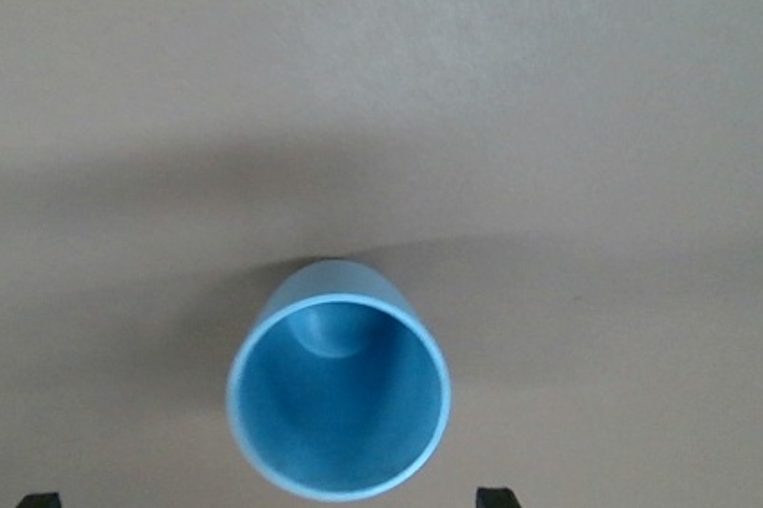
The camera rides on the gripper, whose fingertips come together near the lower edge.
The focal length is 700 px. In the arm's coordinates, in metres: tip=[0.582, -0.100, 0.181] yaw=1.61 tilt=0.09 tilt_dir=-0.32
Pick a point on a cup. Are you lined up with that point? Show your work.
Cup: at (338, 381)
Going straight down, the gripper lands at: (302, 297)
Gap right in the image: about 0.018 m
Gap up in the image: about -0.036 m
Image right, in the arm's axes = (cos(yaw), sin(yaw)) = (cos(1.61), sin(1.61)) = (-0.039, 0.999)
Image up, in the arm's axes = (-sin(yaw), cos(yaw)) = (-0.999, -0.039)
Move = gap right * image right + gap up * image up = 0.018 * (-0.039, 0.999) + (-0.036) * (-0.999, -0.039) = (0.035, 0.019) m
Target = tip + move = (0.582, -0.100) + (0.035, 0.019) = (0.617, -0.081) m
Distance to move = sqrt(0.035^2 + 0.019^2) = 0.040 m
Lined up (within 0.02 m)? 0.040 >= 0.02, so no
